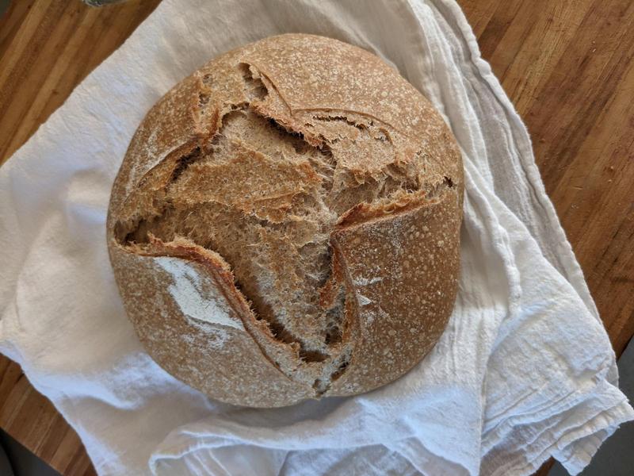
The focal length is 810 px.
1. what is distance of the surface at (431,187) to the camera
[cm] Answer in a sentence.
The estimated depth of the surface at (431,187) from the camera is 49.3 cm.
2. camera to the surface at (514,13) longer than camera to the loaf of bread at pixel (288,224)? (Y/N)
Y
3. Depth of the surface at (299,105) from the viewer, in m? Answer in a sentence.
The surface at (299,105) sits 0.478 m from the camera.
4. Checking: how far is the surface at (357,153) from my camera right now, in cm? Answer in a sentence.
The camera sees the surface at (357,153) at a depth of 47.7 cm.
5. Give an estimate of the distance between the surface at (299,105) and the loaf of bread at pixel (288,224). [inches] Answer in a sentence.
The actual distance between the surface at (299,105) and the loaf of bread at pixel (288,224) is close to 2.8 in.
